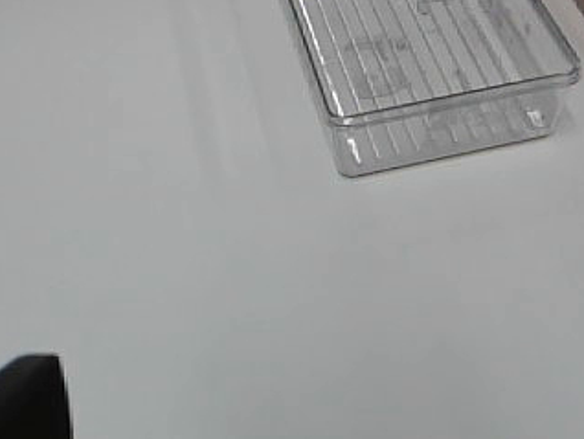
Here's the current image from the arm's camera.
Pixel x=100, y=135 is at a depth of 50.8 centimeters.
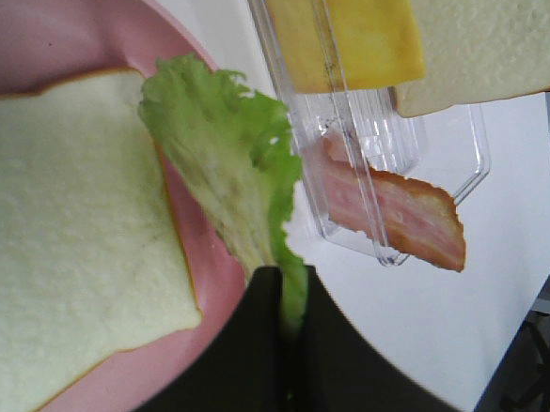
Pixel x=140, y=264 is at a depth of 17.4 centimeters.
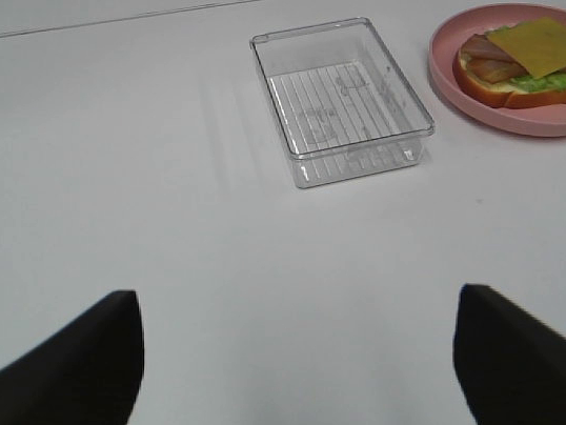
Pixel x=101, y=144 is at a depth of 52.4 centimeters.
